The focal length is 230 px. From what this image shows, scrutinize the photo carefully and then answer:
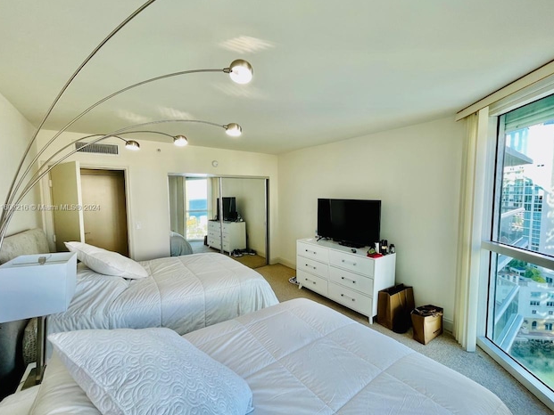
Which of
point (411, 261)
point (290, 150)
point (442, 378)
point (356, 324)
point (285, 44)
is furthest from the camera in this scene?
point (290, 150)

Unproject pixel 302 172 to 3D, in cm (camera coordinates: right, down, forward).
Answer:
(50, -69, 455)

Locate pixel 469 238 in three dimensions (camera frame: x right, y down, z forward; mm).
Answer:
(1908, 304, 2329)

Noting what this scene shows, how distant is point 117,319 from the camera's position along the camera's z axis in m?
1.79

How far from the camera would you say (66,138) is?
3.07 m

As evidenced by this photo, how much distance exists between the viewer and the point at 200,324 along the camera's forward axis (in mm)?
2105

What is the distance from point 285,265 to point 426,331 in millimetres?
2911

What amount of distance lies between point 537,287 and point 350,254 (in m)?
1.66

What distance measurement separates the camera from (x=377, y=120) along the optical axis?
2.75 metres

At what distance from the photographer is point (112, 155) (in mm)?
3366

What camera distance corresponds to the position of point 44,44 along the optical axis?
129 cm

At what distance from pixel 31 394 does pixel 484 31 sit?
9.26 feet

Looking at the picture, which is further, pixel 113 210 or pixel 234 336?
pixel 113 210

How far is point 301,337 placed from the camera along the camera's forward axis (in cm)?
145

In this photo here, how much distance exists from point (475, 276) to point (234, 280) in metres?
2.40

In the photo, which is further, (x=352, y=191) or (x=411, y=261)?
(x=352, y=191)

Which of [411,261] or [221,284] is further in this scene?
[411,261]

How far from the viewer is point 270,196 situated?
510 centimetres

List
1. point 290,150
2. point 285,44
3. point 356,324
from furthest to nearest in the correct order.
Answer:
point 290,150, point 356,324, point 285,44

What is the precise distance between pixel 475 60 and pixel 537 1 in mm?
471

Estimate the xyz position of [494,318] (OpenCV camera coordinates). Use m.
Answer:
(2.22, 1.13, 2.39)

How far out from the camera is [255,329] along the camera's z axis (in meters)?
1.53

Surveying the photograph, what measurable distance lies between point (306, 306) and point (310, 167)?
9.79 ft
